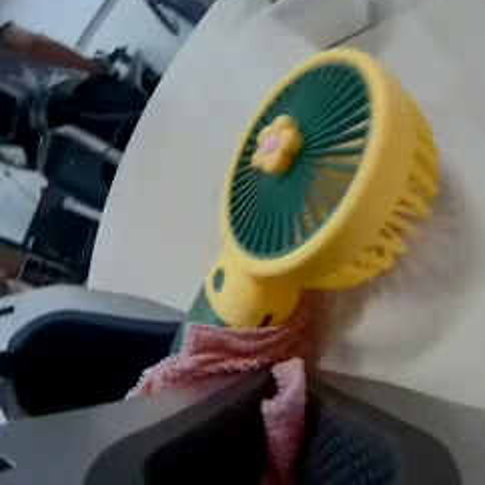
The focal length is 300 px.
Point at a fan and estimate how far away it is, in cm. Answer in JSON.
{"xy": [333, 175], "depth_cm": 8.4}
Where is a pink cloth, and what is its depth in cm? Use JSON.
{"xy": [213, 349], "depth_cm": 8.9}
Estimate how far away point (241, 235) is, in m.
0.098
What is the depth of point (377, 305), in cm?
10.0
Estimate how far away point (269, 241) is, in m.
0.089
